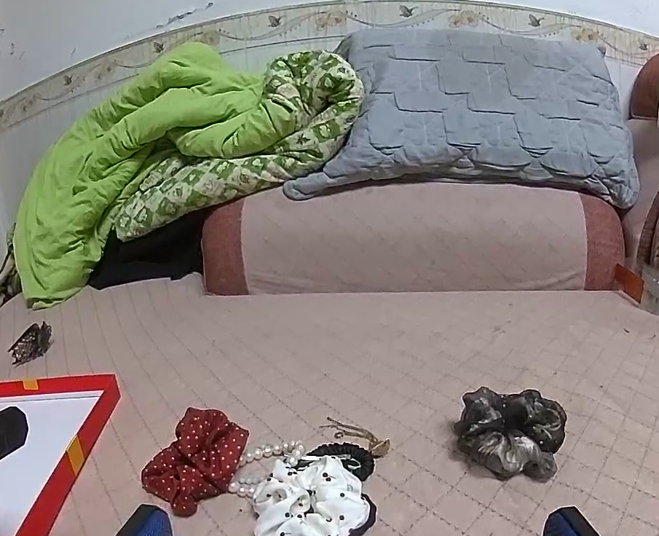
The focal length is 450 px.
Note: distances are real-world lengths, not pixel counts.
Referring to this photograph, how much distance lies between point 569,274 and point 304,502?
25.49 inches

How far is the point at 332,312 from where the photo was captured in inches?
25.83

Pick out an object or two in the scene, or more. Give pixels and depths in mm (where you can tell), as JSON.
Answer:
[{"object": "thin gold chain", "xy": [360, 435]}, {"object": "red box", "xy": [94, 424], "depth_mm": 395}, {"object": "white dotted scrunchie", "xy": [309, 504], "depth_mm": 280}, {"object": "dark grey scrunchie", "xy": [509, 435], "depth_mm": 327}]

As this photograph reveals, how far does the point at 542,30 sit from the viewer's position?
2.831 feet

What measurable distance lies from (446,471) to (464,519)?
0.185 ft

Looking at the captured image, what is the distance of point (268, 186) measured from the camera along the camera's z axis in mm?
811

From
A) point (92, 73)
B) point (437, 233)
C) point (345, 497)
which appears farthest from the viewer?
point (92, 73)

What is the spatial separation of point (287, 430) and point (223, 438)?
0.082 m

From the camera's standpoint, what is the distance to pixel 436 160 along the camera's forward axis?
0.749 metres

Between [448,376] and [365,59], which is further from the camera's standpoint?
[365,59]

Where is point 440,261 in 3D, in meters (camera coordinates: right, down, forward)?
(0.188, -0.016, 0.752)

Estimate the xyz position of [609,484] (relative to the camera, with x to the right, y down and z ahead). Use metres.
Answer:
(0.235, 0.167, 0.286)

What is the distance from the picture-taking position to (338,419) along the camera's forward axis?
0.417 m

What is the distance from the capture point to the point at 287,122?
775mm

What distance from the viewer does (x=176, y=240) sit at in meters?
0.859

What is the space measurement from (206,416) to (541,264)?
618 millimetres

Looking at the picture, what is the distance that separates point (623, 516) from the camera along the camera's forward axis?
0.250 metres

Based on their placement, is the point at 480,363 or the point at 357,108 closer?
the point at 480,363
